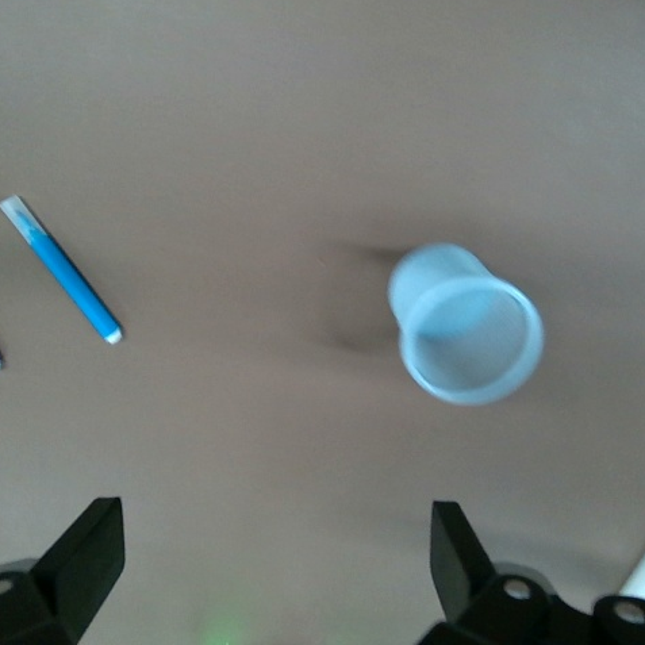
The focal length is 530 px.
Operator: Horizontal alignment with the blue cup near (467,329) requires moving which way, left or right? Reply in plain English.
Robot: To grasp the blue cup near (467,329), the jaws have to slide right.
Operator: My camera shows the blue cup near (467,329); should I move up or down in this frame to point straight at it? Reply in plain English.
Robot: For the fingers to point right at the blue cup near (467,329), the wrist-cam view says move up.
Operator: What is the remaining forward travel for the fingers to reach the blue cup near (467,329)? (Unit: cm) Reply in plain English.
Robot: To be level with the blue cup near (467,329), the gripper must still advance 28 centimetres.
